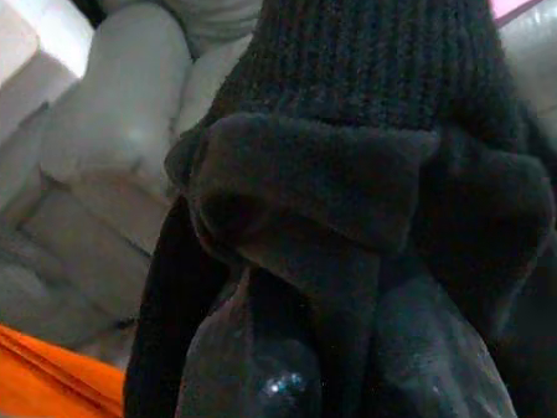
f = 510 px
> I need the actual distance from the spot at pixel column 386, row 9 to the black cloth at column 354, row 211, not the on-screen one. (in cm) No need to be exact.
3 centimeters
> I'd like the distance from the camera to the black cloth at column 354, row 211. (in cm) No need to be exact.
6 centimeters
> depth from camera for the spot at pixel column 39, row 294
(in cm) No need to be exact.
100 centimeters
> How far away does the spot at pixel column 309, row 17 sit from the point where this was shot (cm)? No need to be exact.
7 centimeters
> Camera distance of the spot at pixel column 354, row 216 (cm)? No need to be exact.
6 centimeters
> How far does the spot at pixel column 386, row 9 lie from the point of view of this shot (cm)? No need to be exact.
7 centimeters
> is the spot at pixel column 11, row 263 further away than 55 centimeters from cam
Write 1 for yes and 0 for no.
1
